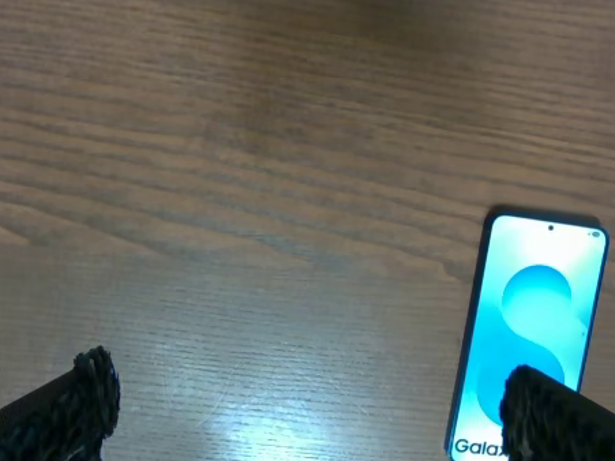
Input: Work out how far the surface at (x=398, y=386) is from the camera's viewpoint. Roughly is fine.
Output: Close to 11 inches.
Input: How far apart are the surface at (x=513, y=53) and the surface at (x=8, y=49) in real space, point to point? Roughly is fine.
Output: Looks like 11 inches.
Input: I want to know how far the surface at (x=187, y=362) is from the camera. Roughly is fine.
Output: Estimated at 10 inches.
